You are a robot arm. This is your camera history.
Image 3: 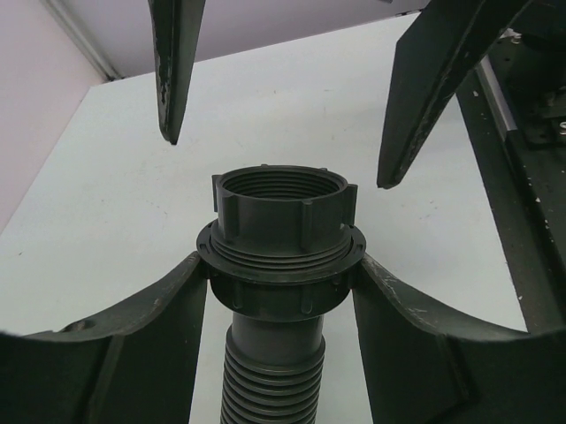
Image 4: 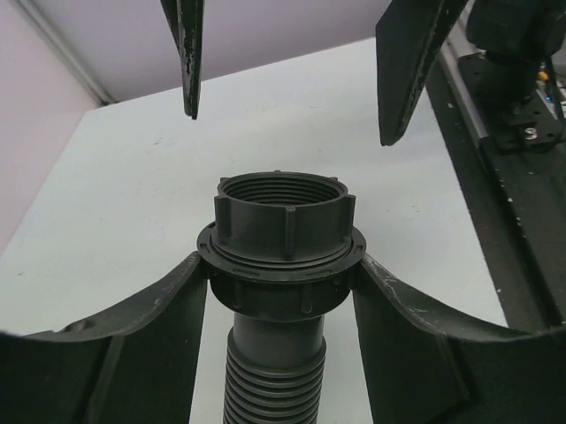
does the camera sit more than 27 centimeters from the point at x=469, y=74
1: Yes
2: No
1
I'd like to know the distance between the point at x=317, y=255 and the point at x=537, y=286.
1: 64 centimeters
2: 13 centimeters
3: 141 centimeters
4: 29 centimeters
4
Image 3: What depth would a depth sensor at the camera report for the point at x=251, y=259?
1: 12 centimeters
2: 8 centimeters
1
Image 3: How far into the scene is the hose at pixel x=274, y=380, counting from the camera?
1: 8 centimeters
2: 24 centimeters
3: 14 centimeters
3
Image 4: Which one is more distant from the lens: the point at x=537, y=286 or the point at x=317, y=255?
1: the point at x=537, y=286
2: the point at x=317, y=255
1
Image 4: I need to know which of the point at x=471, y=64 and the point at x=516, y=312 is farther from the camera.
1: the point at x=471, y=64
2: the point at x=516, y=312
1
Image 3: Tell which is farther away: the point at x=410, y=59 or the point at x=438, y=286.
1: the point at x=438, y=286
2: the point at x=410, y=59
1
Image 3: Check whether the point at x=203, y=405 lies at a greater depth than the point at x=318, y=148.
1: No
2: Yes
1
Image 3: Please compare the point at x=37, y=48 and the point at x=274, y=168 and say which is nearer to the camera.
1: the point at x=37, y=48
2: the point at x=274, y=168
2
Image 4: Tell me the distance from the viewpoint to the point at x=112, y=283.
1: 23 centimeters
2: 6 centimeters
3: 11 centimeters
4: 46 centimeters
4
